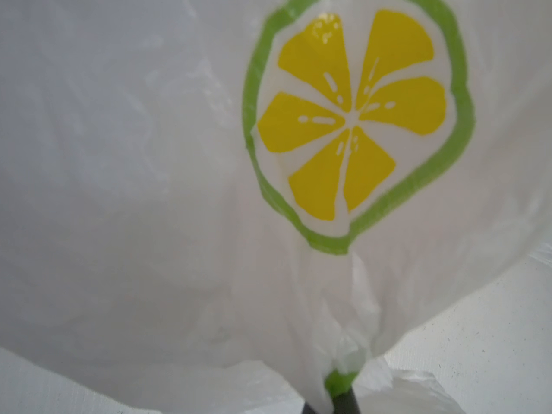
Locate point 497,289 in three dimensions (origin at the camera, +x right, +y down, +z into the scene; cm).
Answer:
(25.4, 8.9, 30.3)

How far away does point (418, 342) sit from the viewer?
0.271 meters

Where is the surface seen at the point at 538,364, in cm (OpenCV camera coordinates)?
(31.8, 17.8, 31.2)

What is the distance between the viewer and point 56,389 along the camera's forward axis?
20.8 centimetres

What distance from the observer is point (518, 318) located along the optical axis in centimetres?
30.8

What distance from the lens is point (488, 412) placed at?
28.9 cm

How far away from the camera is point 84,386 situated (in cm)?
21.2

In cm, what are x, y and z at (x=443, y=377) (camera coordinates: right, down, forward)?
(17.2, 16.3, 27.7)

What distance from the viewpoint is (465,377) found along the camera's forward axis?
0.284 meters

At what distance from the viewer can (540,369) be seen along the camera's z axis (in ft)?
1.023

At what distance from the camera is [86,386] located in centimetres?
21.1

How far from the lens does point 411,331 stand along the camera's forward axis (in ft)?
0.848
